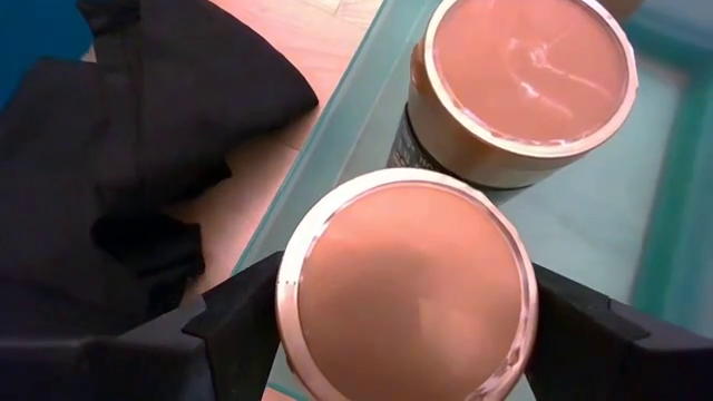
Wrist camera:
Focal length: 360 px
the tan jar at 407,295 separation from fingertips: 3.6cm
